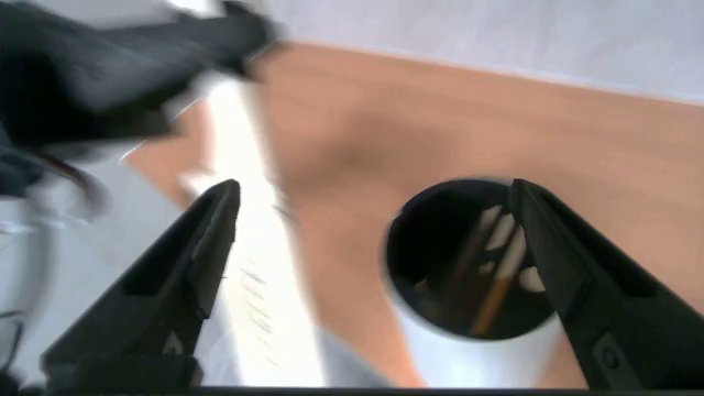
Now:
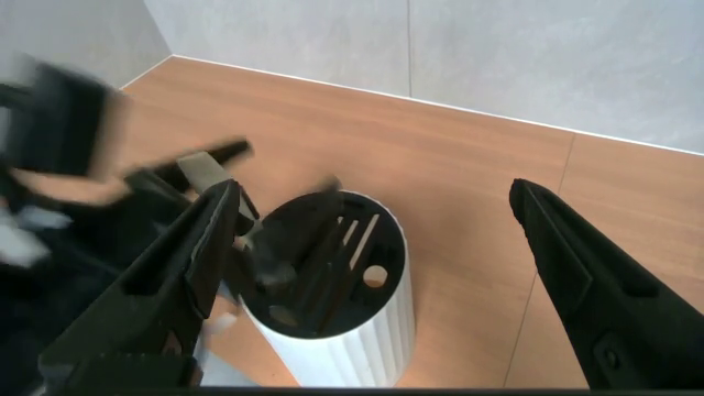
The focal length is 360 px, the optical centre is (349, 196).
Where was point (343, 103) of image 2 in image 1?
[460, 82]
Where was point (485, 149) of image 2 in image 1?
[640, 133]
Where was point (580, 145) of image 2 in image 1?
out of view
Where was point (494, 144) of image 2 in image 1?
[652, 128]
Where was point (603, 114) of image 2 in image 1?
out of view
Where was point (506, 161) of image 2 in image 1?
[670, 148]
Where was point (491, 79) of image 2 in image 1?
[654, 49]
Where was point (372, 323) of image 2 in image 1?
[534, 332]
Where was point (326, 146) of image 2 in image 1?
[441, 128]
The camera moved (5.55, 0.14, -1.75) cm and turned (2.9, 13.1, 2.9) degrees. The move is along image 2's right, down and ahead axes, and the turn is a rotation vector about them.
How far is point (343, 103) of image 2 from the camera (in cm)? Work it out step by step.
Match in image 1: (460, 82)
Lens distortion: small
Corrected for the turn = (460, 82) rotated by (-2.9, -13.1, -2.9) degrees = (368, 103)
Parallax in x = 368 − 343 = 25 px
Pixels from centre = 368 − 349 = 19 px
Depth = (focal length × move right − pixels from centre × move ahead) ÷ parallax = (360 × 5.55 − 19 × (-1.75)) ÷ 25 = (1998 − (-33.25)) ÷ 25 = 2031.25 ÷ 25 = 81.2 cm
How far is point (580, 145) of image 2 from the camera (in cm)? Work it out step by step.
Match in image 1: out of view, so can't triangulate
Depth by eye ≈ 59.3 cm
